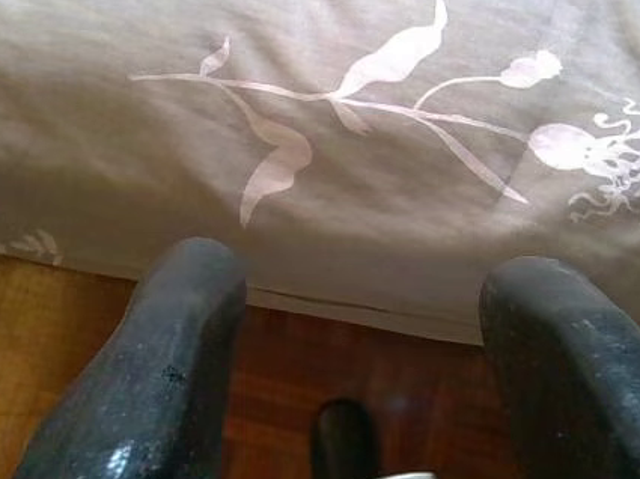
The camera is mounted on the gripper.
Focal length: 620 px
> What's the depth to the spot at x=481, y=50?
0.281 m
> Estimate how far from the lens the spot at x=262, y=466 is.
0.700 m
> how far away is the spot at x=252, y=210 from the spot at x=262, y=466
0.486 m
> From the viewpoint of this shot, is the spot at x=589, y=219 under 0.1 m away? Yes or no?
No
> Can you tell if the spot at x=252, y=210 is closer to the camera than the spot at x=395, y=365? Yes or no?
Yes
> Tell me the distance between the spot at x=481, y=50 and the spot at x=372, y=199.
0.085 m
> Camera distance of the spot at x=372, y=199?
0.291 m
